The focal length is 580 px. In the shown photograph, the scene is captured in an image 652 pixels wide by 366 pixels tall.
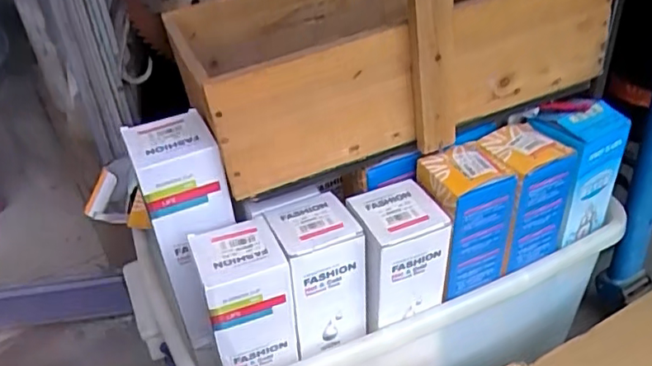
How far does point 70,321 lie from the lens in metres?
1.042

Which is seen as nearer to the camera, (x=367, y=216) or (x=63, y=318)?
(x=367, y=216)

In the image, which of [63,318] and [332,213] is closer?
[332,213]

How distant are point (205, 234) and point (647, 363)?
1.612 feet

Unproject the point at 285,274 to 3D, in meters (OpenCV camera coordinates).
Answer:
(-0.037, 0.084, 0.532)

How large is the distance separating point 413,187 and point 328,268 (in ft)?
0.406

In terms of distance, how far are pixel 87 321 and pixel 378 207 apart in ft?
2.350

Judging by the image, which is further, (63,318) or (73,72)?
(63,318)

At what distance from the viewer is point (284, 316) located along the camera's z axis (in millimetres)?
559

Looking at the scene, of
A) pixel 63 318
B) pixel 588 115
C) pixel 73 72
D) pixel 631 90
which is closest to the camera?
pixel 588 115

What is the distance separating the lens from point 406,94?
562mm

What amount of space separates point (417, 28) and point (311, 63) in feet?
0.334

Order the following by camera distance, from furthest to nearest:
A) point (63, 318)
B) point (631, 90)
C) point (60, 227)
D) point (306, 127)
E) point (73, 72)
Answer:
1. point (60, 227)
2. point (631, 90)
3. point (63, 318)
4. point (73, 72)
5. point (306, 127)

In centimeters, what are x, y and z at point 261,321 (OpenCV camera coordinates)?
(-6.2, 13.1, 55.1)

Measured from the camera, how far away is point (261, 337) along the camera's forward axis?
56.1 centimetres

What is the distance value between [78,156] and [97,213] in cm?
48.2

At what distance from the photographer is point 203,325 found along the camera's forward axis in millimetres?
643

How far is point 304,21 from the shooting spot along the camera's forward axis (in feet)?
2.603

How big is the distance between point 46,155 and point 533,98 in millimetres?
989

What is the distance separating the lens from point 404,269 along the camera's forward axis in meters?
0.563

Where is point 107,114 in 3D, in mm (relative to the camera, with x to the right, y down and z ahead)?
(-317, -100, 841)

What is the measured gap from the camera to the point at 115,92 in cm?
80.0

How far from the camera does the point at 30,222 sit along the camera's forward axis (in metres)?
1.336
